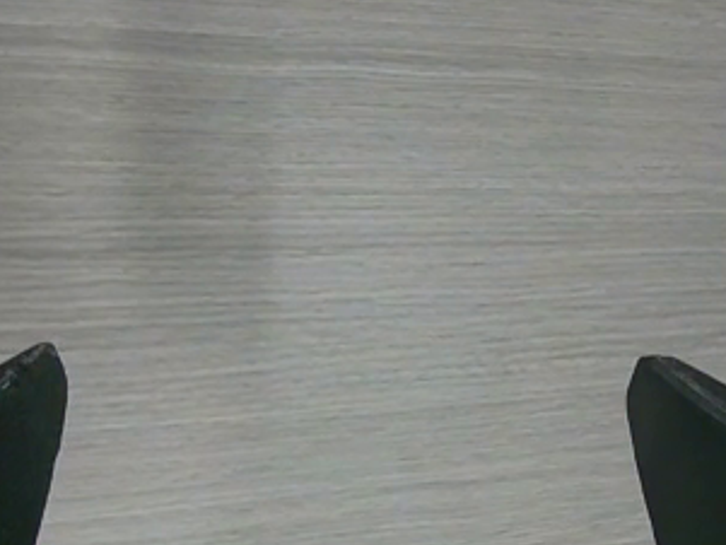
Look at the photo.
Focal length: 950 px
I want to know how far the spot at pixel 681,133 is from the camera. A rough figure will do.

37 centimeters

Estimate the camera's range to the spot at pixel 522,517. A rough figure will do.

36 centimeters

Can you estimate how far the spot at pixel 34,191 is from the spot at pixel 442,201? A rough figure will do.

14 centimeters

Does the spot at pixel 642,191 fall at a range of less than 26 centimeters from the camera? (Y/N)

N

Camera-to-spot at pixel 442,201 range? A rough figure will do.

34 centimeters

